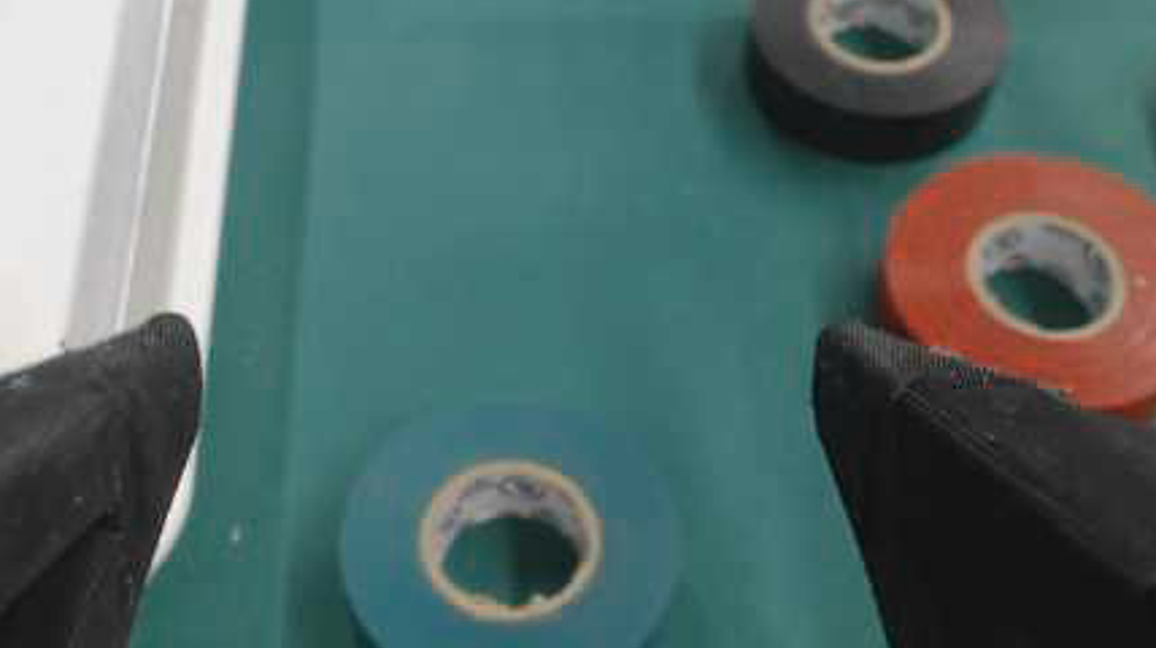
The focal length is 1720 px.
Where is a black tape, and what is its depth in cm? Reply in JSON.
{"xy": [906, 93], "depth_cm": 42.9}
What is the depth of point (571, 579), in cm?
36.7
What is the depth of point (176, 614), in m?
0.364
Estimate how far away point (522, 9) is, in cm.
47.3
